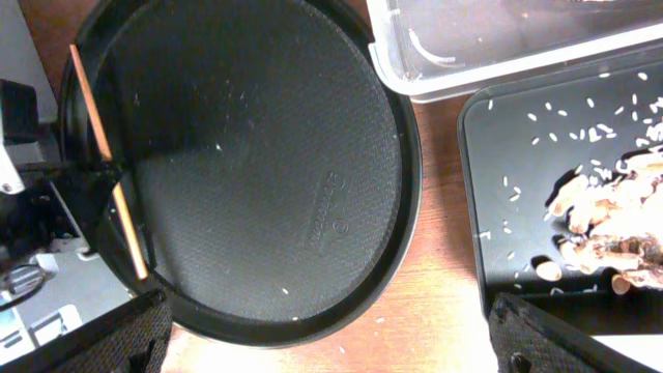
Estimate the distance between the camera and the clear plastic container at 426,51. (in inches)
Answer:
Approximately 10.0 in
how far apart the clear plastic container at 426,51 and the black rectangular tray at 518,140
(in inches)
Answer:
Approximately 3.8 in
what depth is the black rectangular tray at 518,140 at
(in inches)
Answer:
Approximately 9.9 in
